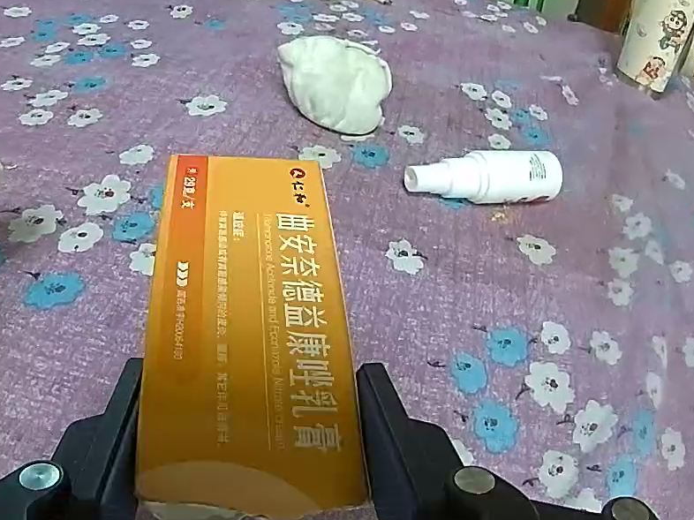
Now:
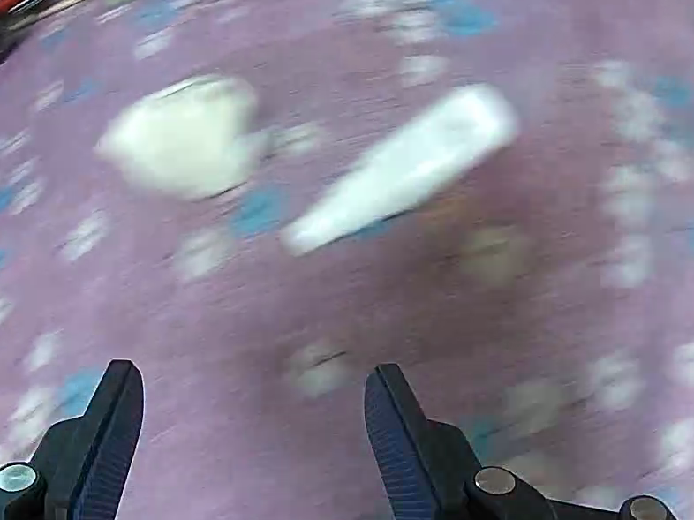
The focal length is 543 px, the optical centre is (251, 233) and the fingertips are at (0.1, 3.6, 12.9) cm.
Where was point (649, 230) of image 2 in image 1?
[632, 283]
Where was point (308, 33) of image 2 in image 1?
[422, 82]
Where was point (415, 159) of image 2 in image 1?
[504, 168]
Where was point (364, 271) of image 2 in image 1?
[445, 219]
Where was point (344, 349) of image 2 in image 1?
[424, 254]
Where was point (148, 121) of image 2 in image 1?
[326, 49]
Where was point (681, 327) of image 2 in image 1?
[645, 337]
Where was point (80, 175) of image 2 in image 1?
[203, 68]
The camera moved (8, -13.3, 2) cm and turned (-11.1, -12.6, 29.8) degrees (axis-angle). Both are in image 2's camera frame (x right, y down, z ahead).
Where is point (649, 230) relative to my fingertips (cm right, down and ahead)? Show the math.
In image 1: (632, 283)
Lens distortion: too large to triangulate
Depth ≈ 16.6 cm
Right of the camera ≈ 15.1 cm
Down from the camera ≈ -0.1 cm
From the fingertips = (right, down, depth) - fingertips = (15.1, -0.1, 16.6) - (0.1, 3.6, 12.9) = (15.0, -3.7, 3.7) cm
Would closing now pinch that exact spot? no
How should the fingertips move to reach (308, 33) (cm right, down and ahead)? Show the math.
In image 1: (422, 82)
Lens distortion: noticeable, but triangulation still works here
Corrected for the turn = (422, 82) rotated by (11.1, 12.6, -29.8) degrees = (433, -168)
Shift in y = -168 - 33 = -201 px
Pixels from centre = -168 - 233 = -401 px
Depth = (focal length · move down - pixels from centre · move ahead) / shift = (543 · (-13.3) - (-401) · 2) / (-201) = (-7221.9 - (-802)) / (-201) = -6419.9 / (-201) = 31.9 cm
Right of the camera ≈ 3.5 cm
Down from the camera ≈ -12.4 cm
From the fingertips = (right, down, depth) - fingertips = (3.5, -12.4, 31.9) - (0.1, 3.6, 12.9) = (3.4, -16.0, 19.0) cm
Would closing now pinch that exact spot? no
